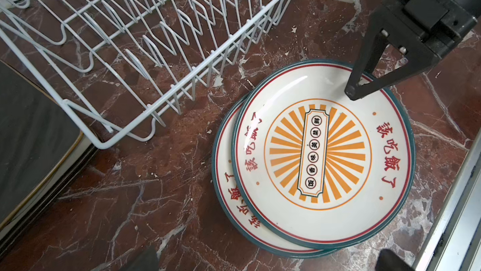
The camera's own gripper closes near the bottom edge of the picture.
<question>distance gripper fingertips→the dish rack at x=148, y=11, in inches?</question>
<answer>About 17 in.</answer>
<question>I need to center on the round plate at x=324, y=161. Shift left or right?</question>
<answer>The answer is right.</answer>
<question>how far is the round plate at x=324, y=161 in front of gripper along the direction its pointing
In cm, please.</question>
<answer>That'd be 16 cm.</answer>
